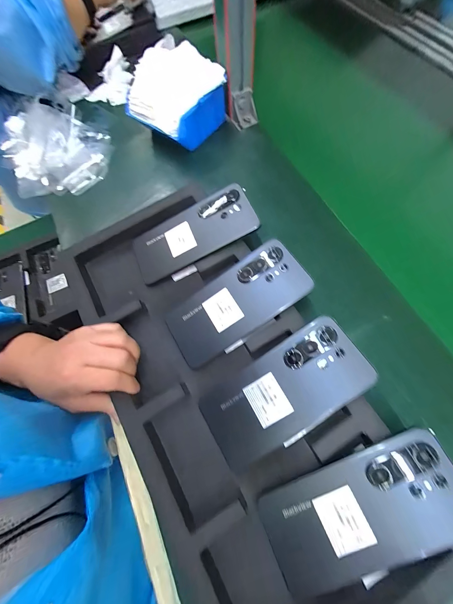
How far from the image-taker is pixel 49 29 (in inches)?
17.10

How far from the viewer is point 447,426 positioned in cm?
25.6

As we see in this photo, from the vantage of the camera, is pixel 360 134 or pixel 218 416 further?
pixel 360 134

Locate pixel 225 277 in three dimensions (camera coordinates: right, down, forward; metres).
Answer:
(0.000, -0.030, 0.275)

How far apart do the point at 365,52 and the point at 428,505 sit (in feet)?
4.213

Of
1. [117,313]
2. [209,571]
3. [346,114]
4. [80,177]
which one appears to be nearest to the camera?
[209,571]

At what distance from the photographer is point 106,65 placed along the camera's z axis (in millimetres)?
497

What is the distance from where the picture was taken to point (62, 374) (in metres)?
0.215

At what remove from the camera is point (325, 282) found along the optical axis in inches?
11.61

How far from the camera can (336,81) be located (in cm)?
89.7

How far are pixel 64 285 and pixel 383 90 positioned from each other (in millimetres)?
1354

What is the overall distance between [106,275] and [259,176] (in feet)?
1.046

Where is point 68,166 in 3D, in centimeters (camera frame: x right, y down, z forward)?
(-28.1, -24.0, 41.1)

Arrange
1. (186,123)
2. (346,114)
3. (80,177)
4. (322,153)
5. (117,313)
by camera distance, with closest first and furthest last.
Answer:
1. (117,313)
2. (186,123)
3. (80,177)
4. (346,114)
5. (322,153)

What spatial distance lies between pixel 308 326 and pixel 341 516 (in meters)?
0.164

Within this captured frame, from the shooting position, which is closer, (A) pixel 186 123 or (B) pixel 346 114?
(A) pixel 186 123

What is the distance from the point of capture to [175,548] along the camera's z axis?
0.201 metres

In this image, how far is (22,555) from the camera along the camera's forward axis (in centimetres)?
14.9

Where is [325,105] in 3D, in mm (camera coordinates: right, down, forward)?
(433, -857, 985)

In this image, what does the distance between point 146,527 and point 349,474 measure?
20.7 cm

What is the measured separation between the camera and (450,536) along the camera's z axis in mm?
180

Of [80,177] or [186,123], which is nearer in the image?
[186,123]

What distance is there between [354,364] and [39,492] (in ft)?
0.906
